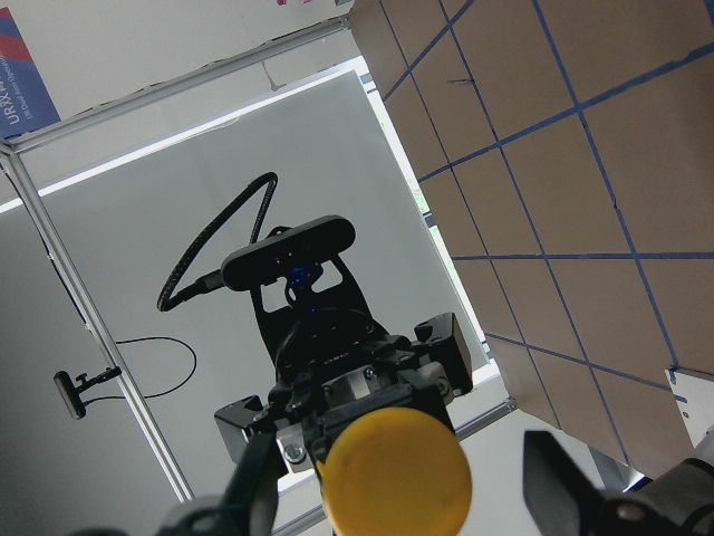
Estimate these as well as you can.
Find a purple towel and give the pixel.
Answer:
No purple towel visible.
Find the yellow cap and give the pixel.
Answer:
[396, 470]
